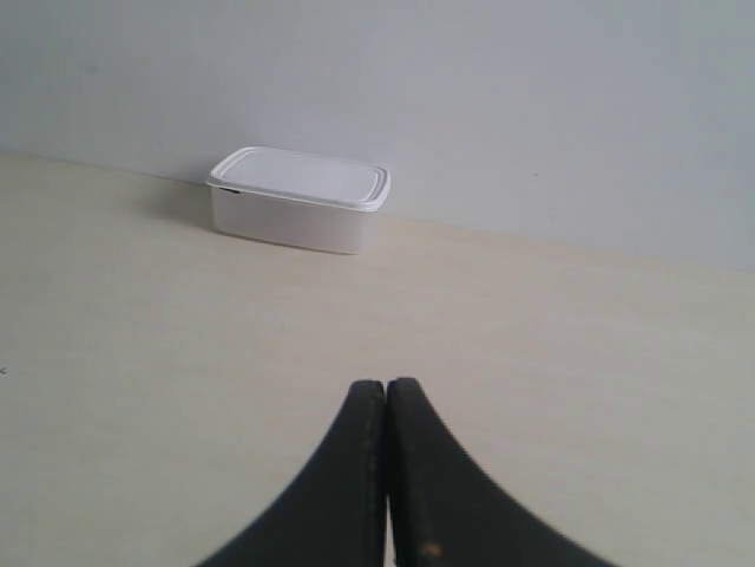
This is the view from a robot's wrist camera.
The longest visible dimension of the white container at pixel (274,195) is 17.6 cm.
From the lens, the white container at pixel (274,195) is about 59.7 cm away.
